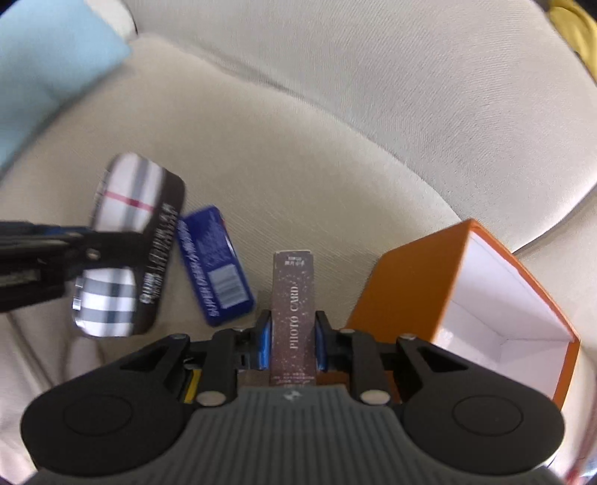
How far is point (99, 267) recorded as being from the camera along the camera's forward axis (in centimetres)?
12.9

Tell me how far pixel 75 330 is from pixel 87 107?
25.4 cm

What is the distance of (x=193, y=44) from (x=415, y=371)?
0.389m

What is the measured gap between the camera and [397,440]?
0.139 feet

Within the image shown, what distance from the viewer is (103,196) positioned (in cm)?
13.4

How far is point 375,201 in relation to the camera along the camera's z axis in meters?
0.274

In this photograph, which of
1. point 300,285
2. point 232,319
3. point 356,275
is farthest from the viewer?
point 356,275

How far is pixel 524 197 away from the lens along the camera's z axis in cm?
23.4

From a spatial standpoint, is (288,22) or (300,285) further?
(288,22)

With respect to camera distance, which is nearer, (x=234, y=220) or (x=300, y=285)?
(x=300, y=285)

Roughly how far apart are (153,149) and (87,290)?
0.164 metres

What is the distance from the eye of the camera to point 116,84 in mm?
241

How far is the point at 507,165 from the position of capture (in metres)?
0.223

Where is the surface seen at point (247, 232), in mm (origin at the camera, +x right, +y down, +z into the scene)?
(-45, -17, 233)

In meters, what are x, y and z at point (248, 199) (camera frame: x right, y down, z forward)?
(-0.046, -0.047, 0.241)

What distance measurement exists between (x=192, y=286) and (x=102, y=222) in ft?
0.282

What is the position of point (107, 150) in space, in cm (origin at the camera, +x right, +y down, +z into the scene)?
(-19.7, -10.4, 22.0)

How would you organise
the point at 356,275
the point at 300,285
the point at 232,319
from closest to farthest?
the point at 300,285, the point at 232,319, the point at 356,275

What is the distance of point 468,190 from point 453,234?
15.9cm

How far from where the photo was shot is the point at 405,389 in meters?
0.070

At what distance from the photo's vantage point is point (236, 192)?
240mm

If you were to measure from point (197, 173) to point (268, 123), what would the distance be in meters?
0.094

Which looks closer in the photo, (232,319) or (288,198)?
(232,319)
